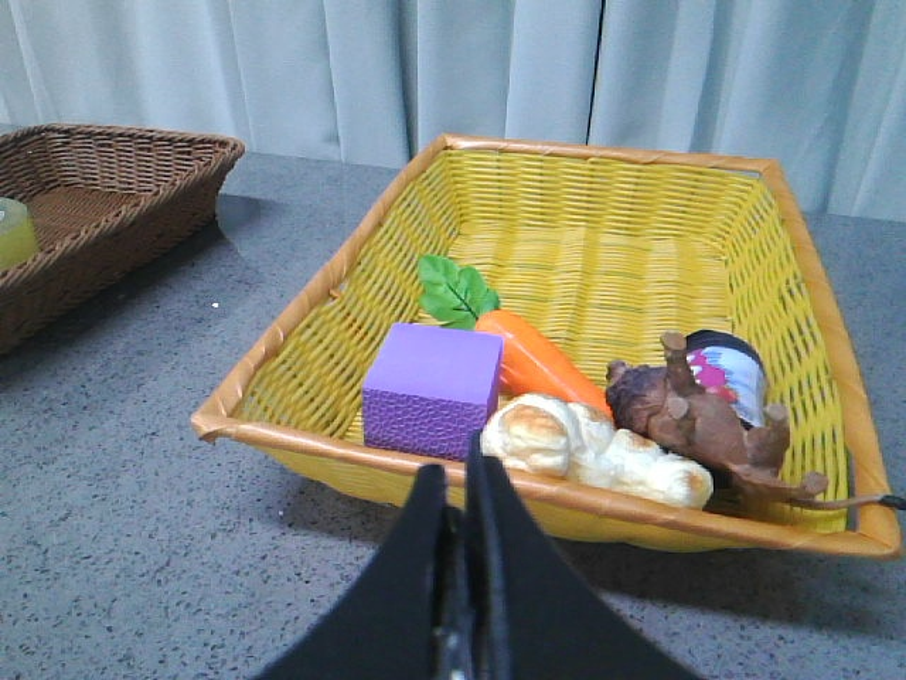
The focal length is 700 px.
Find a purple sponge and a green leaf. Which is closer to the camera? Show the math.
Purple sponge: pixel (429, 390), depth ≈ 31.9 cm
Green leaf: pixel (457, 296), depth ≈ 43.2 cm
Compare the depths: 31.9 < 43.2
Answer: purple sponge
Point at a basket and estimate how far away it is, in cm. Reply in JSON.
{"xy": [615, 247], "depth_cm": 58.9}
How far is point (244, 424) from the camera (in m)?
0.30
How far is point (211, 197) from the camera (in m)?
0.63
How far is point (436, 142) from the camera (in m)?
0.60
